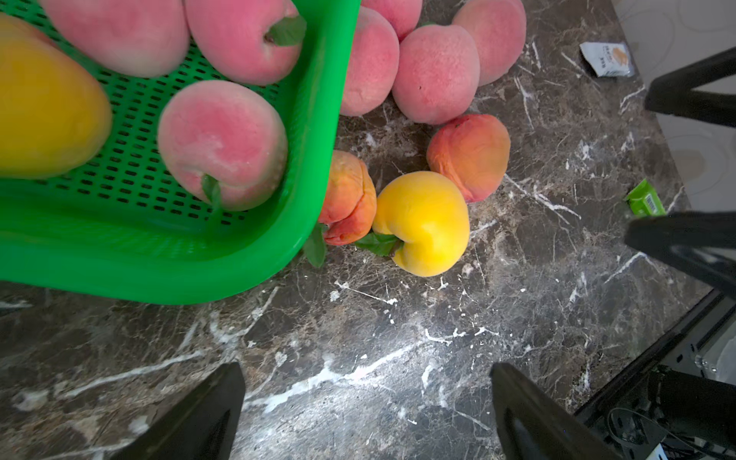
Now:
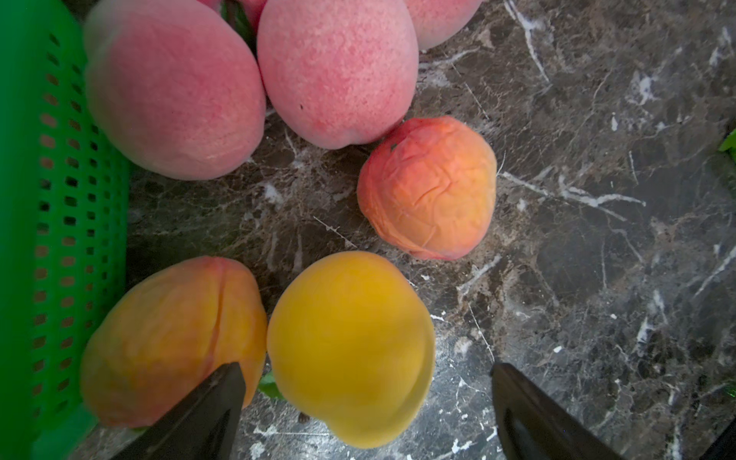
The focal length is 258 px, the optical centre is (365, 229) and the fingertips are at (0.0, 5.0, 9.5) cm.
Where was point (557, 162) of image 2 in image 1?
[533, 176]
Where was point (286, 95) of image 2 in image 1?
[413, 79]
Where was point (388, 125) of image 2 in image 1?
[456, 114]
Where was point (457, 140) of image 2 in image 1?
[497, 124]
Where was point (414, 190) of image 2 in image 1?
[474, 143]
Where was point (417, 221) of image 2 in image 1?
[470, 162]
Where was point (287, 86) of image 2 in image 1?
[417, 75]
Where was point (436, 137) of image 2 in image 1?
[488, 119]
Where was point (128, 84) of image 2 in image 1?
[363, 45]
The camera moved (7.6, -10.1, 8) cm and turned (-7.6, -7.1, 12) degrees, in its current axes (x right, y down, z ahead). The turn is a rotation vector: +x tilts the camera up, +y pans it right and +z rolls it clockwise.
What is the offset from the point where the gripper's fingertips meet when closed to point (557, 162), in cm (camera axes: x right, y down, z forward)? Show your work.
In image 1: (533, 176)
Lens distortion: small
Without the rotation = (533, 176) rotated by (7.6, 7.1, -12) degrees = (571, 89)
Disparity in y = 89 - 162 = -73 px
Pixels from centre = 89 - 229 = -140 px
Depth = (focal length · move down - pixels from centre · move ahead) / disparity = (258 · (-10.1) - (-140) · 8) / (-73) = (-2605.8 - (-1120)) / (-73) = -1485.8 / (-73) = 20.4 cm
Right of the camera ≈ 15.2 cm
Down from the camera ≈ -5.0 cm
From the fingertips = (right, down, depth) - fingertips = (15.2, -5.0, 20.4) - (0.0, 5.0, 9.5) = (15.2, -10.0, 10.9) cm
Would the fingertips close on that exact spot? no
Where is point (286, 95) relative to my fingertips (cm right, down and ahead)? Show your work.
In image 1: (413, 79)
Lens distortion: small
Without the rotation = (413, 79) rotated by (7.6, 7.1, -12) degrees = (413, 13)
Disparity in x = 413 - 286 = 127 px
Pixels from centre = 413 - 365 = 48 px
Depth = (focal length · move right - pixels from centre · move ahead) / disparity = (258 · 7.6 - 48 · 8) / 127 = (1960.8 - 384) / 127 = 1576.8 / 127 = 12.4 cm
Right of the camera ≈ -3.8 cm
Down from the camera ≈ -6.0 cm
From the fingertips = (right, down, depth) - fingertips = (-3.8, -6.0, 12.4) - (0.0, 5.0, 9.5) = (-3.8, -11.0, 2.9) cm
Would the fingertips close on that exact spot? no
